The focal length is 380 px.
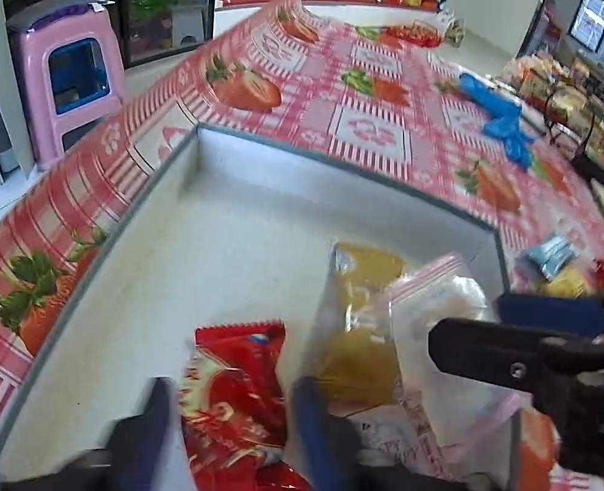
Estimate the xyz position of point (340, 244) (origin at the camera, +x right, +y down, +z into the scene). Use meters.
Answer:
(0.022, -0.001, 0.218)

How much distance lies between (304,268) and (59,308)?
0.422ft

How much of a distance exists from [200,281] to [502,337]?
0.460 feet

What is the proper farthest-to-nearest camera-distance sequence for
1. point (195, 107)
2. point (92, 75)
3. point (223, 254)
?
1. point (92, 75)
2. point (195, 107)
3. point (223, 254)

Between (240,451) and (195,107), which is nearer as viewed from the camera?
(240,451)

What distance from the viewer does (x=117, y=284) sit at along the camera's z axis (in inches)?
6.19

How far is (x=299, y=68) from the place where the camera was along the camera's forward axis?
1.299ft

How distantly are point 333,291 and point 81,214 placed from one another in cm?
13.9

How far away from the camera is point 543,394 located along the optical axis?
7.8cm

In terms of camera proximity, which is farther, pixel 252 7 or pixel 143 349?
pixel 252 7

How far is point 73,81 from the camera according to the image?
39.89 inches

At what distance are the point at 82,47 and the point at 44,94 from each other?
251mm

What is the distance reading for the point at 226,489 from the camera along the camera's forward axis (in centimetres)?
9.2

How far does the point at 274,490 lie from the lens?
95 millimetres

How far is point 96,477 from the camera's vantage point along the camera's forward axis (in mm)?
57

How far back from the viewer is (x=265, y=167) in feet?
0.76

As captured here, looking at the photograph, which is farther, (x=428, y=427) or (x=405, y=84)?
(x=405, y=84)

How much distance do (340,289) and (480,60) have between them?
395.8 centimetres

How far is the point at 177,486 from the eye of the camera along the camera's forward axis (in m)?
0.12

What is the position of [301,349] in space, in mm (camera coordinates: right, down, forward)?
(0, 49, 172)

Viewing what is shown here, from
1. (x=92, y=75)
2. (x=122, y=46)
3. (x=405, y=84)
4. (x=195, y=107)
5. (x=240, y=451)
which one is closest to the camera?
(x=240, y=451)

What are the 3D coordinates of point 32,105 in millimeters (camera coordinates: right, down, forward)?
(-726, -430, 803)

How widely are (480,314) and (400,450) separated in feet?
0.20
